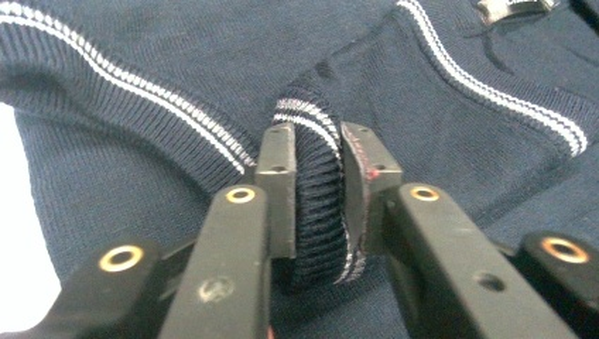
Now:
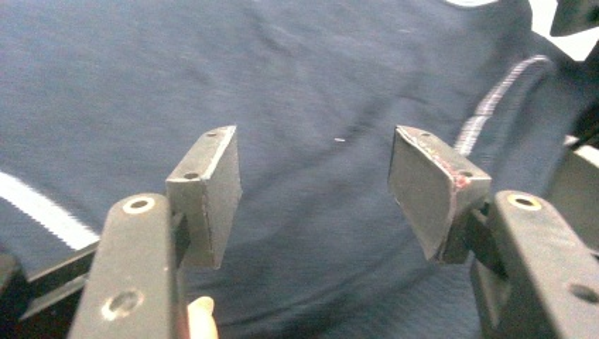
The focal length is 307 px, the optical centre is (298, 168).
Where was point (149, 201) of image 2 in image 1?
on the gripper
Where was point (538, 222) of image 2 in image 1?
on the gripper
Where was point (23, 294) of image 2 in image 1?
on the gripper
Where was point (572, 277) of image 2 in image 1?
on the gripper
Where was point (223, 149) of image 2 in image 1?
on the gripper
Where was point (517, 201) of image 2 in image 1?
on the gripper
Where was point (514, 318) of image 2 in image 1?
on the gripper
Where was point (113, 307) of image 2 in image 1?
on the gripper
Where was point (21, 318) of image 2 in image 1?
on the gripper
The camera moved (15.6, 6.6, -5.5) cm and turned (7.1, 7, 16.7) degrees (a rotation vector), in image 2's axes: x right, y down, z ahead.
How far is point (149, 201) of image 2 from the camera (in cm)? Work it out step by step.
Match in image 1: it moves with the camera, so can't triangulate
Estimated depth: about 7.2 cm
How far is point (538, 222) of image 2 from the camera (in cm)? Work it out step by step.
Match in image 1: it moves with the camera, so can't triangulate
Estimated depth: about 6.2 cm
